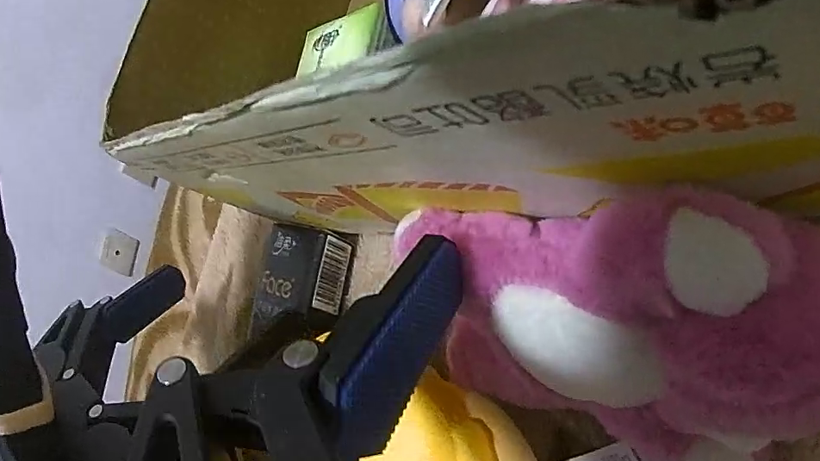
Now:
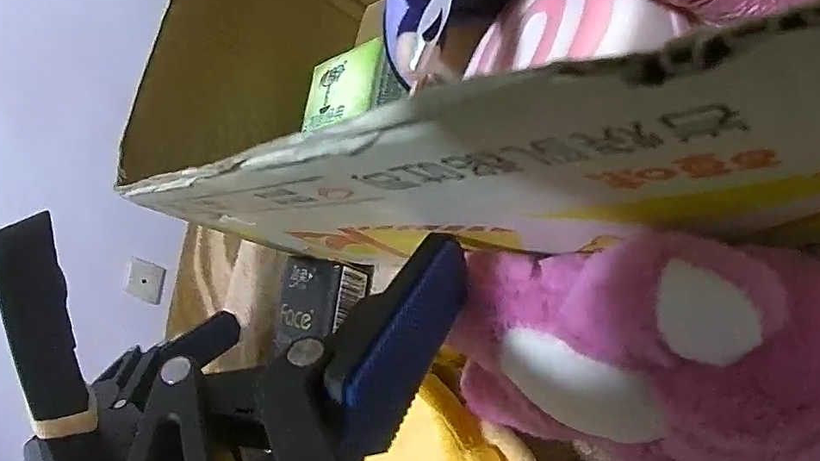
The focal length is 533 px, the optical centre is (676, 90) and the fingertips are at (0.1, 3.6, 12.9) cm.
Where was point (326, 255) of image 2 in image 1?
[312, 222]
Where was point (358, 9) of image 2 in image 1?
out of view
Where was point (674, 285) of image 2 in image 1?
[682, 232]
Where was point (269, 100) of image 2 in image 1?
[261, 63]
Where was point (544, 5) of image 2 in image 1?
out of view
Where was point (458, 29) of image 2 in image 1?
out of view
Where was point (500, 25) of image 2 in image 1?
out of view
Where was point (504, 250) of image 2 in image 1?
[503, 212]
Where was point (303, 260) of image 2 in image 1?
[288, 228]
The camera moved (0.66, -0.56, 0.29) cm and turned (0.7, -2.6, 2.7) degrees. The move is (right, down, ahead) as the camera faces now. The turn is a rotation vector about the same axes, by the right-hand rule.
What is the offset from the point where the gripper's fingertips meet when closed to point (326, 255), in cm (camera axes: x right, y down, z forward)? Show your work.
In image 1: (312, 222)
Lens distortion: too large to triangulate
Depth by eye ~ 16.2 cm
Right of the camera ~ -13.2 cm
Down from the camera ~ 6.2 cm
Offset = (right, down, depth) - fingertips = (-13.2, 6.2, 16.2) - (0.1, 3.6, 12.9) = (-13.3, 2.6, 3.3) cm
Would the fingertips close on that exact spot? no
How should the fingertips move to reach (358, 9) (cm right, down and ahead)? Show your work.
In image 1: out of view, so can't triangulate
Depth by eye ~ 25.1 cm
Right of the camera ~ -17.3 cm
Down from the camera ~ -4.4 cm
Offset = (right, down, depth) - fingertips = (-17.3, -4.4, 25.1) - (0.1, 3.6, 12.9) = (-17.4, -8.0, 12.2) cm
Would the fingertips close on that exact spot? no
